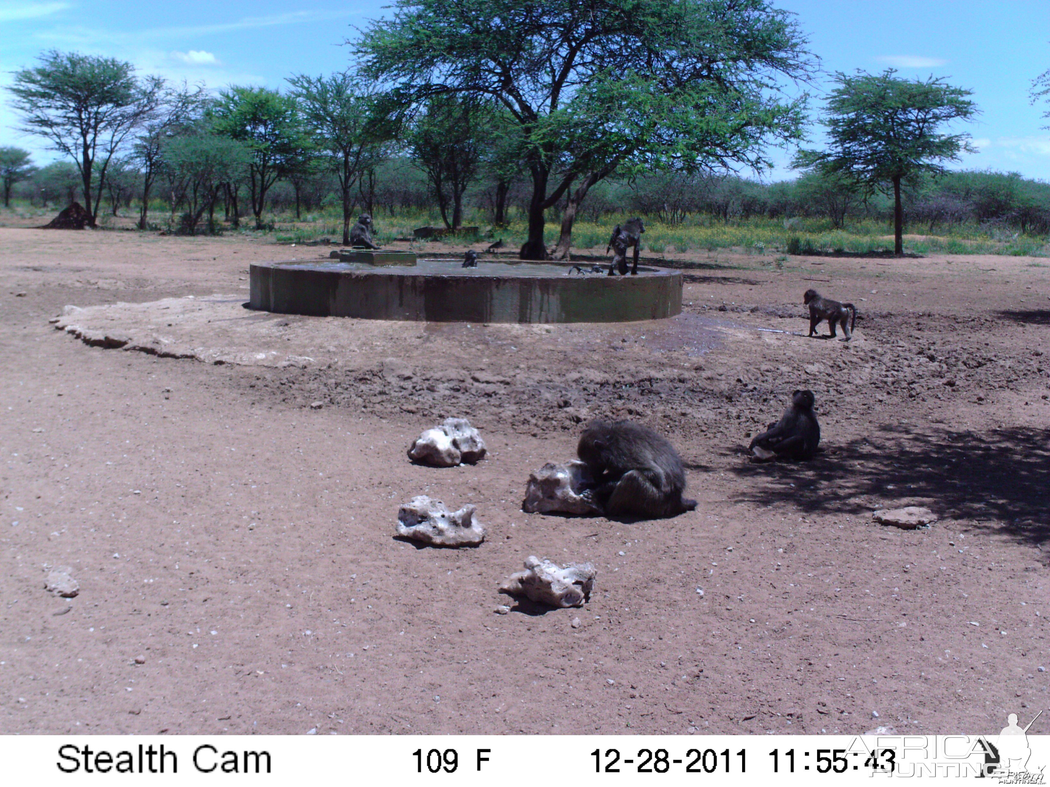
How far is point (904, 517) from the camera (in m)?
4.78
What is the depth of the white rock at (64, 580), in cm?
365.4
